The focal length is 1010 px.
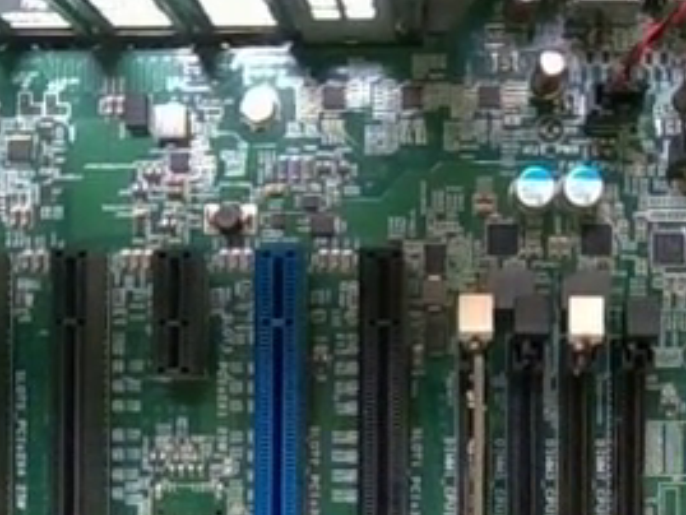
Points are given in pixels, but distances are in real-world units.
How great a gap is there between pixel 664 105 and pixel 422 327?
6.7 cm

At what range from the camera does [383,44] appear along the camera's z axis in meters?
0.21

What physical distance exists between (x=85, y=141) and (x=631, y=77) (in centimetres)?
11.0

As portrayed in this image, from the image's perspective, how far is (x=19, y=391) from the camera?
209 millimetres

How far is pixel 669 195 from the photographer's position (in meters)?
0.20

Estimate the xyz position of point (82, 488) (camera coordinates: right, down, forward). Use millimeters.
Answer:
(-52, 47, 204)

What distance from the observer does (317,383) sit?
8.03 inches

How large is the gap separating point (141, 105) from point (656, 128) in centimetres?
10.5

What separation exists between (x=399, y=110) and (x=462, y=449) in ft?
0.23

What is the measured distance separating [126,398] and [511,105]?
0.10 m

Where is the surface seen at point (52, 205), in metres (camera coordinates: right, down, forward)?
(-0.059, -0.010, 0.214)

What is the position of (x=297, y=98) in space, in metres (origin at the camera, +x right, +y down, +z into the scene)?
(-0.009, -0.032, 0.211)

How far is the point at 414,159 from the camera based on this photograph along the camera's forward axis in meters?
0.21

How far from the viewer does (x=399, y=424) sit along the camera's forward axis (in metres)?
0.20

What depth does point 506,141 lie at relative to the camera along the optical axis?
206 millimetres

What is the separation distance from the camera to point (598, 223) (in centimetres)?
20.2

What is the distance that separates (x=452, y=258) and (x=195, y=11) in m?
0.07

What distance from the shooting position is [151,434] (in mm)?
206
